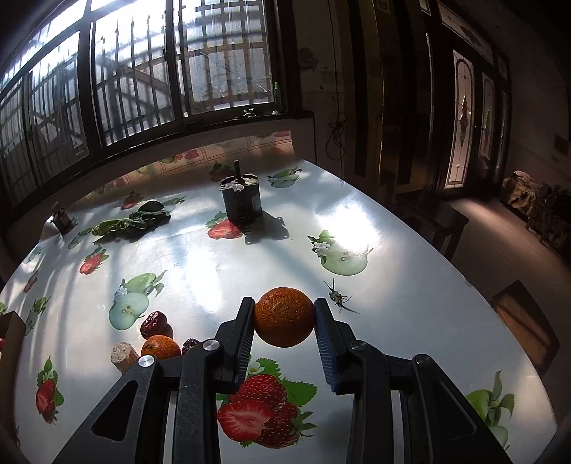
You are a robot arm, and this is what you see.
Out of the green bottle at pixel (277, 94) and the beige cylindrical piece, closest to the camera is the beige cylindrical piece.
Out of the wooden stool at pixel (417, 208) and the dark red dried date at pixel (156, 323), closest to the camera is the dark red dried date.
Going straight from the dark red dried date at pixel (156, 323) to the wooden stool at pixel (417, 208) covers 1108 mm.
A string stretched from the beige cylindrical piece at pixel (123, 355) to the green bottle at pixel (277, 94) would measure 1350 mm.
